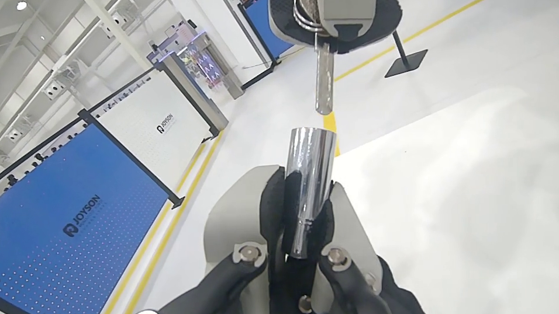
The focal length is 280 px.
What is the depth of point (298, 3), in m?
0.12
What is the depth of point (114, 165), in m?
2.41
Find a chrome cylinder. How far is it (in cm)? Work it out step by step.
Location: (311, 146)
Opposite edges: (298, 258), (314, 128)
Size in pixels = √((314 − 298)² + (258 − 128)²) = 131 px
Actual size ≈ 5.0 cm
Distance = focal length × actual size ÷ size in pixels = 280 × 5.0 ÷ 131 = 10.7 cm
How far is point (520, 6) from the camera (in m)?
1.89
